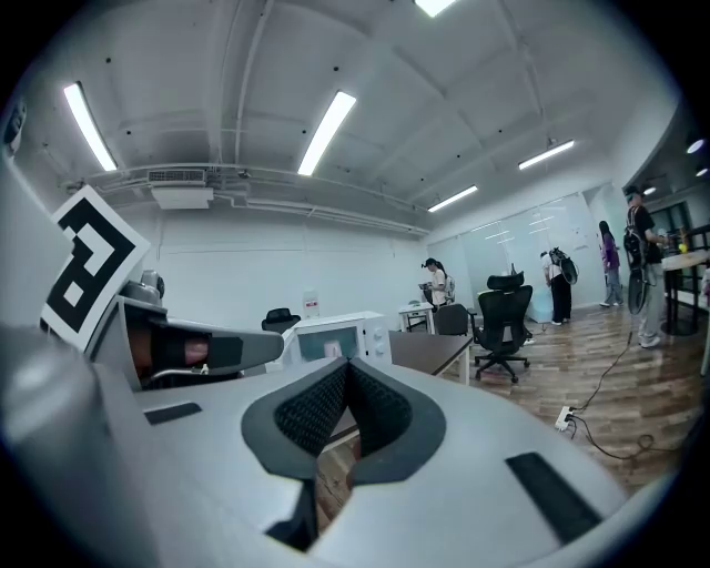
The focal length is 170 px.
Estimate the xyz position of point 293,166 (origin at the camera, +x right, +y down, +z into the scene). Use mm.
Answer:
(-1082, -2058, 2660)

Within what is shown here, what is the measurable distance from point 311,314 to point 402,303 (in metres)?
2.39

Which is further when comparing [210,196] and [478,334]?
[210,196]

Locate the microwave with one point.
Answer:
(334, 331)

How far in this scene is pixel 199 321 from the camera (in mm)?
1991

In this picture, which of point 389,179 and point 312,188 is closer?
point 312,188

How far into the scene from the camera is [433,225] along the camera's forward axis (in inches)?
183.34

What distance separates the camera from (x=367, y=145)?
2.57 meters

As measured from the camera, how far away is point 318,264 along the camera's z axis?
3.19 m

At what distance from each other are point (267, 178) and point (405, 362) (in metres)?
3.10

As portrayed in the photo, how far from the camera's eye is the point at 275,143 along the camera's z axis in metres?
2.09

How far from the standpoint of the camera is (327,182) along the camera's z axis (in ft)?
9.87

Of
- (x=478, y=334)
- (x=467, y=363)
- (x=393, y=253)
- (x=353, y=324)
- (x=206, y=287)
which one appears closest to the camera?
(x=353, y=324)

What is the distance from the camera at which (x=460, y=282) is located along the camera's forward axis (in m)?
4.12

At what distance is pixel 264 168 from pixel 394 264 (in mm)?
3487

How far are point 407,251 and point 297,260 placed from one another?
3140 millimetres

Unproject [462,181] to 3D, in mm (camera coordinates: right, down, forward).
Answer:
(2813, -2509, 3509)

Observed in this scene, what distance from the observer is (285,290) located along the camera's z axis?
109.56 inches
